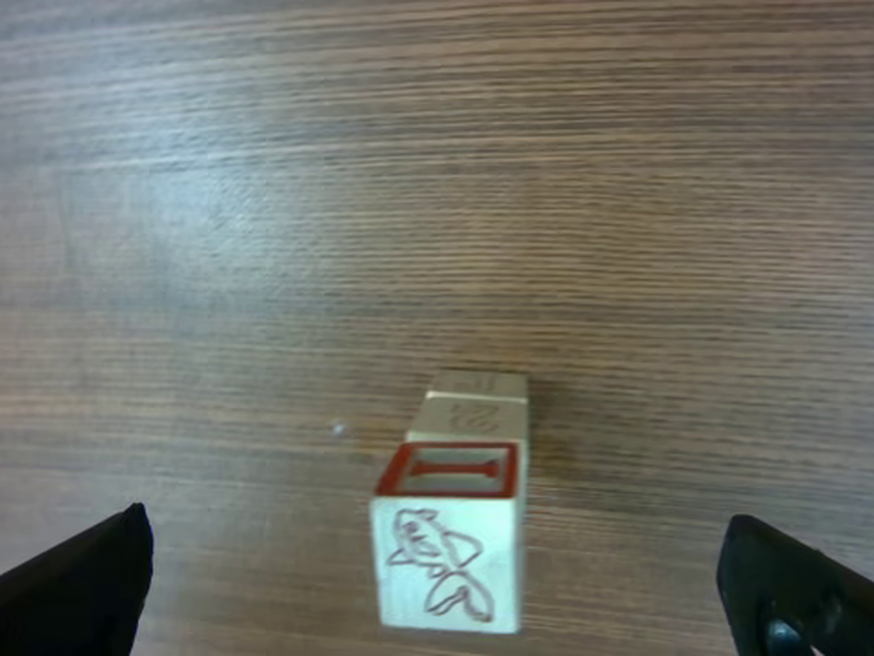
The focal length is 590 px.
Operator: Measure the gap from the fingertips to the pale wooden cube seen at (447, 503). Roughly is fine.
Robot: 1 in away.
